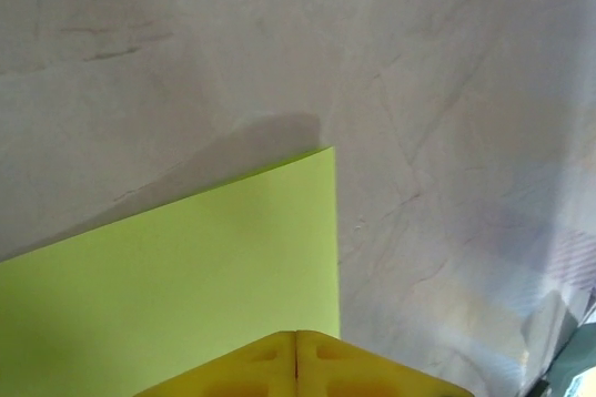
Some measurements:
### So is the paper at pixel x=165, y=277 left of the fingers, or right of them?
left

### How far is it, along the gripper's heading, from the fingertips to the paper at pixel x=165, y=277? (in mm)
14

